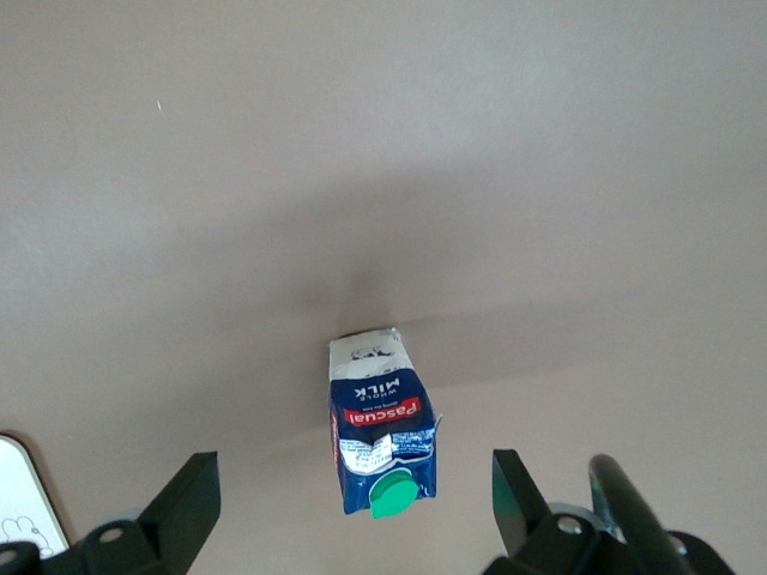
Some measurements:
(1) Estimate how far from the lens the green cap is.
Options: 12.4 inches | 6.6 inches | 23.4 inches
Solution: 12.4 inches
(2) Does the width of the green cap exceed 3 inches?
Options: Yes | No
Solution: No
